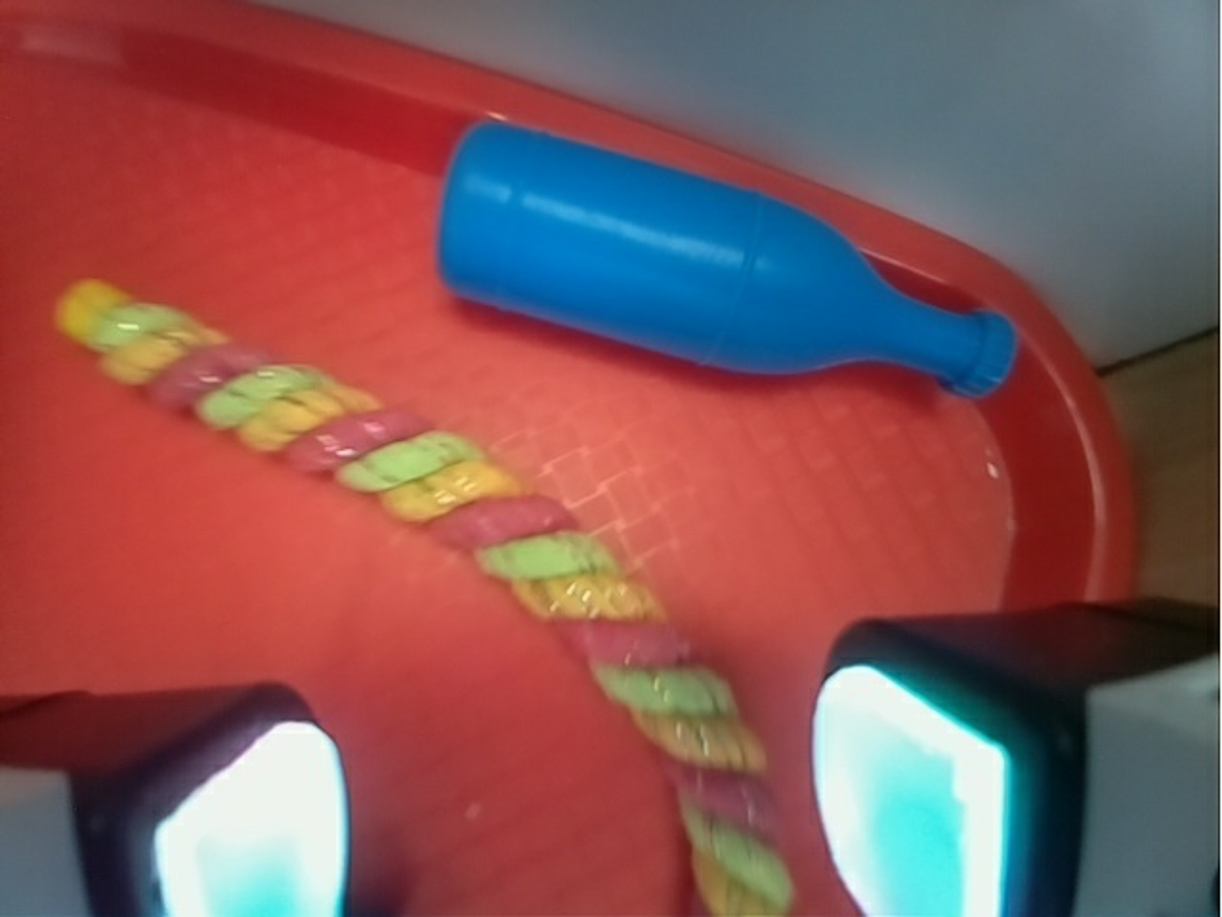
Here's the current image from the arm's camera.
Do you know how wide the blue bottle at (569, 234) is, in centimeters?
3.1 centimeters
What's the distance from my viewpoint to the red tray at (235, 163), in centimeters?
13.2 centimeters
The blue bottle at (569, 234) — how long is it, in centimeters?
10.8 centimeters
